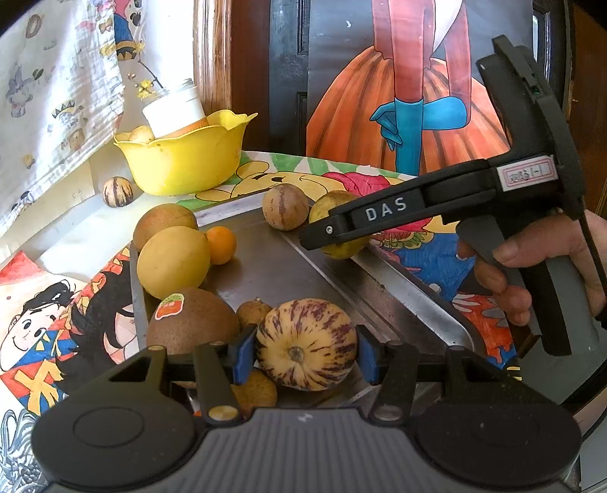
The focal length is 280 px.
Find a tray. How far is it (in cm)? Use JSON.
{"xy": [410, 300], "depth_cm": 20.4}
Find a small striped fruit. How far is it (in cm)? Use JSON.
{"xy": [118, 192], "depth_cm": 33.8}
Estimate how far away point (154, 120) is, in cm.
30.1
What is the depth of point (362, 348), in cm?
11.9
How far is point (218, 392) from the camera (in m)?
0.069
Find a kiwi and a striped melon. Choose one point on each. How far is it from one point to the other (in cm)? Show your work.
Kiwi: at (192, 322), depth ≈ 13.5 cm
Striped melon: at (306, 343), depth ≈ 12.1 cm
Gap across the image ≈ 5.9 cm
Depth gap = 13.5 - 12.1 = 1.4 cm
Straight-line distance = √(gap across the image² + depth gap²) = √(5.9² + 1.4²) = 6.1 cm
